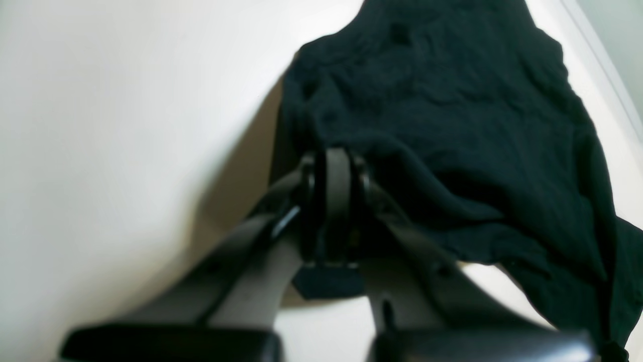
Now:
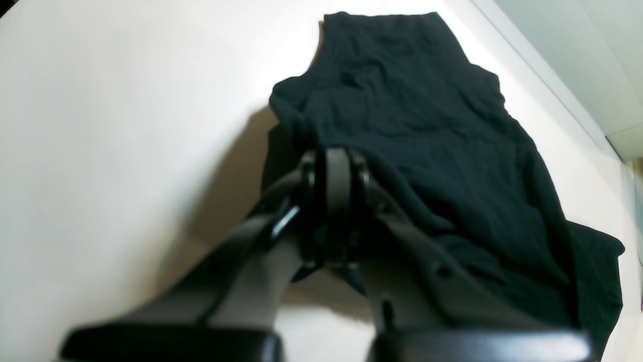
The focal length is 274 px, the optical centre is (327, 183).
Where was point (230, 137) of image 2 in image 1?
[252, 111]
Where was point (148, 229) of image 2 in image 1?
[160, 213]
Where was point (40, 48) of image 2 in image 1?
out of view
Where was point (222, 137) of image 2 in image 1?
[243, 111]
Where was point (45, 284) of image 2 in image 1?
[44, 273]
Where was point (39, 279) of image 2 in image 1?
[38, 267]
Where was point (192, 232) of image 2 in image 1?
[209, 218]
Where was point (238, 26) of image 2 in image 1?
out of view
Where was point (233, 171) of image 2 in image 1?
[254, 151]
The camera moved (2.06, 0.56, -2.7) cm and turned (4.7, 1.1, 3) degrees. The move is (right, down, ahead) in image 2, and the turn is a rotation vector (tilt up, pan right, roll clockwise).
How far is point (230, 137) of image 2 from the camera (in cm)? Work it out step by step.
In image 1: (252, 111)
Lens distortion: small
Without the rotation = (252, 111) rotated by (-4.7, -1.1, -3) degrees = (245, 138)
Shift in x = 245 - 230 = 15 px
Pixels from centre = 245 - 327 = -82 px
Depth = (focal length * move right - pixels from centre * move ahead) / shift = (274 * 2.06 - (-82) * (-2.7)) / 15 = (564.44 - 221.4) / 15 = 343.04 / 15 = 22.9 cm
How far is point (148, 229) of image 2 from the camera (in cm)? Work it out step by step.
In image 1: (160, 213)
Lens distortion: small
Without the rotation = (160, 213) rotated by (-4.7, -1.1, -3) degrees = (153, 246)
Shift in y = 246 - 229 = 17 px
Pixels from centre = 246 - 183 = 63 px
Depth = (focal length * move down - pixels from centre * move ahead) / shift = (274 * 0.56 - 63 * (-2.7)) / 17 = (153.44 - (-170.1)) / 17 = 323.54 / 17 = 19.0 cm
